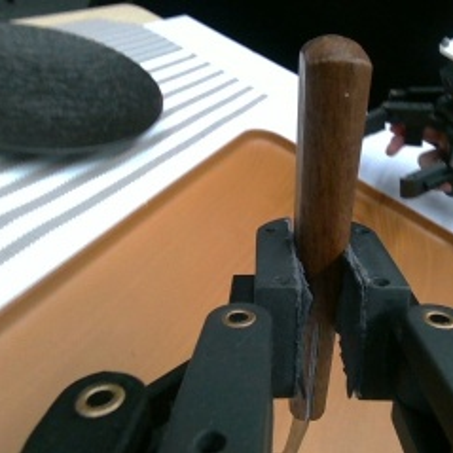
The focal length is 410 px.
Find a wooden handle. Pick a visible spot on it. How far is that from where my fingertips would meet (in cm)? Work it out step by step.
Where the fingertips would meet: at (311, 255), depth ≈ 11.4 cm
Wooden handle: at (334, 61), depth ≈ 7.3 cm
Forward = object depth − fingertip depth = 7.3 − 11.4 = -4.1 cm
Right of the fingertips ≈ 0.1 cm
Down from the fingertips ≈ -3.7 cm
Straight-line distance = √(forward² + right² + down²) = √((-4.1)² + 0.1² + (-3.7)²) = 5.5 cm
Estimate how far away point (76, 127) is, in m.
0.348
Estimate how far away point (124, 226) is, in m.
0.290
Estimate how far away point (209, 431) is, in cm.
4.8
